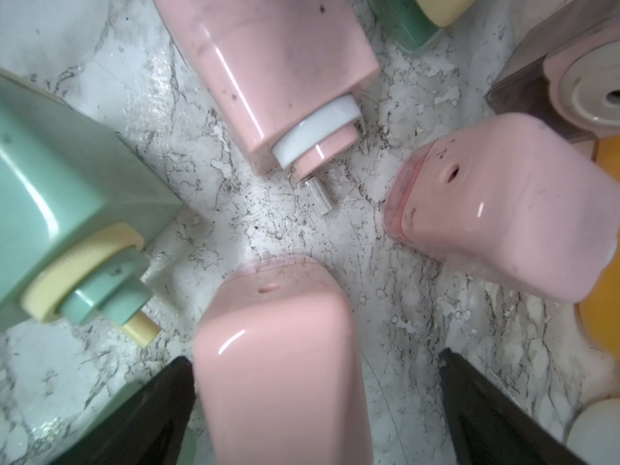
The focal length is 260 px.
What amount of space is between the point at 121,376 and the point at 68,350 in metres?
0.030

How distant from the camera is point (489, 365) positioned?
0.189 meters

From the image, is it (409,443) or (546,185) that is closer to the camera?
(546,185)

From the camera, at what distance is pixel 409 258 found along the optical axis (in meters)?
0.174

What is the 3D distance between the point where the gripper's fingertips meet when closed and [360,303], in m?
0.082

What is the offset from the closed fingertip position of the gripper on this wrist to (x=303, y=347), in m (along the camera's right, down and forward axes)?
(-0.005, -0.014, -0.011)

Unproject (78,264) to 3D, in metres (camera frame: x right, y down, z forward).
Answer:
(-0.067, 0.009, 0.078)

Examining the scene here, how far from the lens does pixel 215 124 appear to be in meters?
0.150

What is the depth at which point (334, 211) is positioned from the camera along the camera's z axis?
0.543 ft

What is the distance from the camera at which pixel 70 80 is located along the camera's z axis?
0.136 m

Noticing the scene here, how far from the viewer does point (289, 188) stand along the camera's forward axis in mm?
159

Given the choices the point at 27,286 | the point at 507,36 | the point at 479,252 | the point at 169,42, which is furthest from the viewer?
the point at 507,36

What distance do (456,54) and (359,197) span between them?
116 millimetres

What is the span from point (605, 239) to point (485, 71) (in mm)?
135

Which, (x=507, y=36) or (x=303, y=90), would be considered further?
(x=507, y=36)

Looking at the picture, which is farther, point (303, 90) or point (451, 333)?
point (451, 333)

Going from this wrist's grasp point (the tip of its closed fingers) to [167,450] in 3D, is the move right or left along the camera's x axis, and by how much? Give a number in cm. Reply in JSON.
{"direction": "left", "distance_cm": 4.8}

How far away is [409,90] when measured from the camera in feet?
0.555

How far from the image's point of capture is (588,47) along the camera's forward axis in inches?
4.12

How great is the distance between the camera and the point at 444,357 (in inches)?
7.15

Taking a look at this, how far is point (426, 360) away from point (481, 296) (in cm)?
5.8

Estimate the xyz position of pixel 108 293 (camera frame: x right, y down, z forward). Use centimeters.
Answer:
(-6.2, 1.8, 8.3)

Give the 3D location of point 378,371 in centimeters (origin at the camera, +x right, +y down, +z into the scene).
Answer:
(4.6, 8.8, 17.8)

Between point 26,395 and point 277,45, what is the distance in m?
0.203

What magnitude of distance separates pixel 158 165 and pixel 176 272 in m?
0.057

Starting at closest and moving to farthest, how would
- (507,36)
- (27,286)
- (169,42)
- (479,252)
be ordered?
(27,286) → (479,252) → (169,42) → (507,36)

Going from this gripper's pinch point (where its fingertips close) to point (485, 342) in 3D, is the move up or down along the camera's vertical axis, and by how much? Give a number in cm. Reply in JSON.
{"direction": "down", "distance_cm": 2.6}
